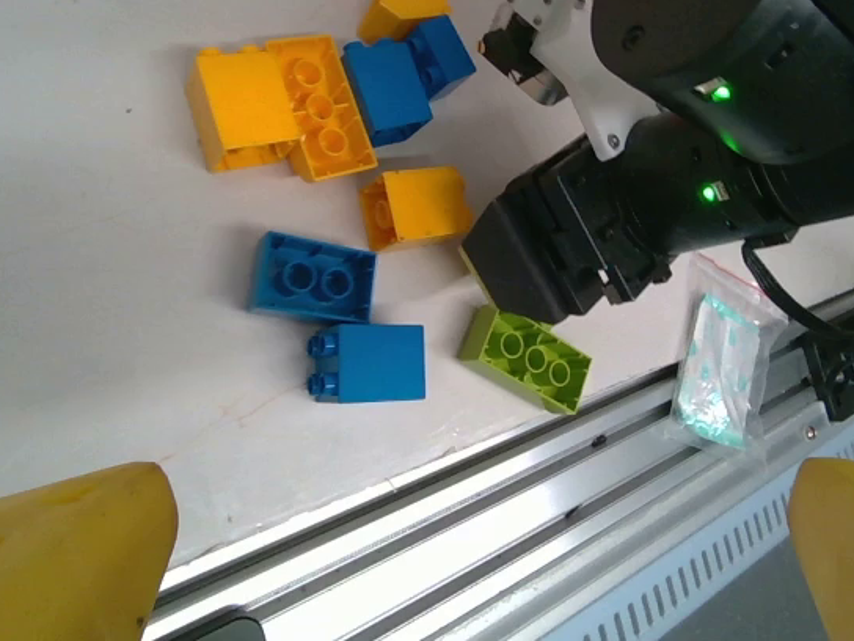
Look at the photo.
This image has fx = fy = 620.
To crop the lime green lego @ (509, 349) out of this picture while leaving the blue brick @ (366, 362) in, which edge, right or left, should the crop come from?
right
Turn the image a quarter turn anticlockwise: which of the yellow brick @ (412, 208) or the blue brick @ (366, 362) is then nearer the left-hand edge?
the yellow brick
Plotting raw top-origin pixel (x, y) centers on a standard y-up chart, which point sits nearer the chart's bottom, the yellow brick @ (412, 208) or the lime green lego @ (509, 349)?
the yellow brick
